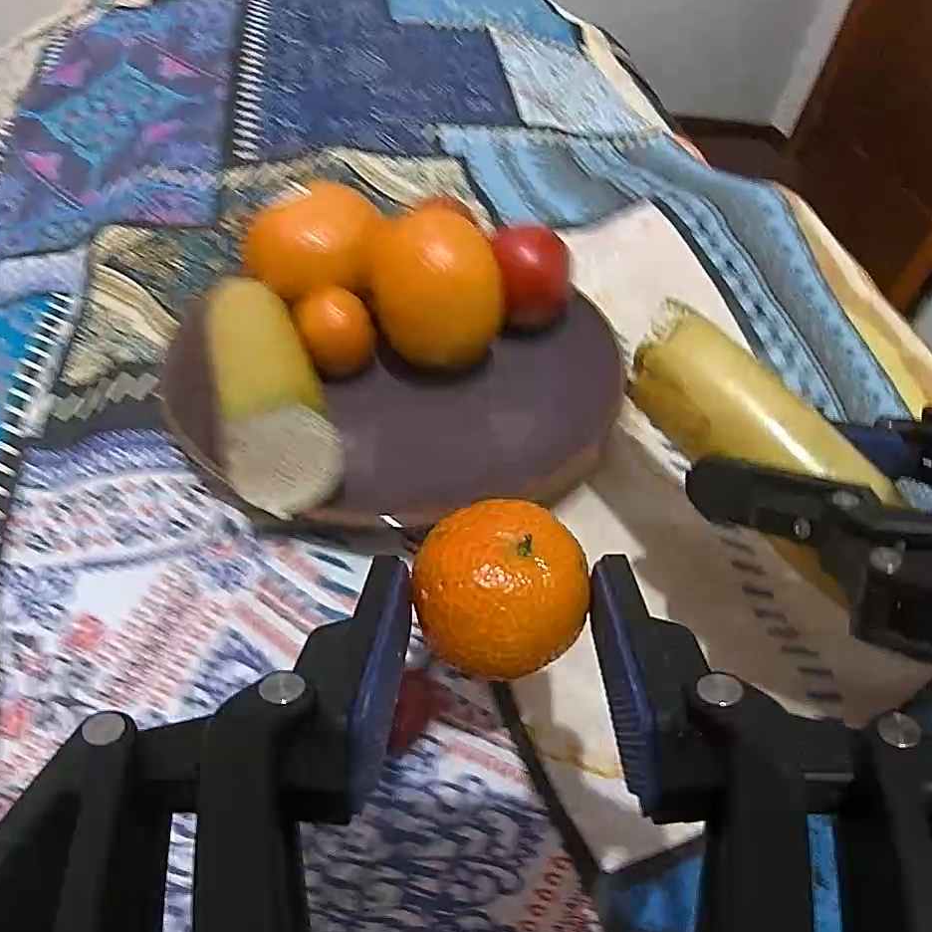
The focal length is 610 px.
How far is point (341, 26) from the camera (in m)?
0.43
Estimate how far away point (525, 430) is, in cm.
24.0
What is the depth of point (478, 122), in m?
0.41
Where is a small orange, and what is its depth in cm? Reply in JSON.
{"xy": [500, 573], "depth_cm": 11.2}
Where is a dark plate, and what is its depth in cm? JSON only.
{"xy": [522, 424], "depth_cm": 24.3}
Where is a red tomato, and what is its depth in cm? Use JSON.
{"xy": [533, 258], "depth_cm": 26.2}
